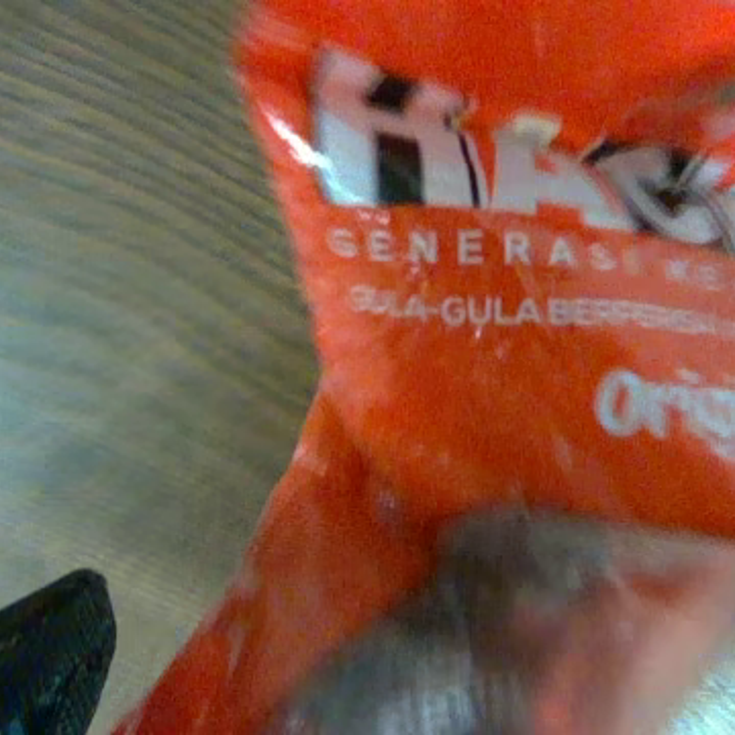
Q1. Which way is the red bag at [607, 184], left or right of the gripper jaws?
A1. right

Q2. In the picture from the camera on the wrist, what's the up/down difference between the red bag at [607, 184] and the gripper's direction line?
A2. 5.2 centimeters up

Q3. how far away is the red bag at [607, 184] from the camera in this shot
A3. ~11.7 centimeters

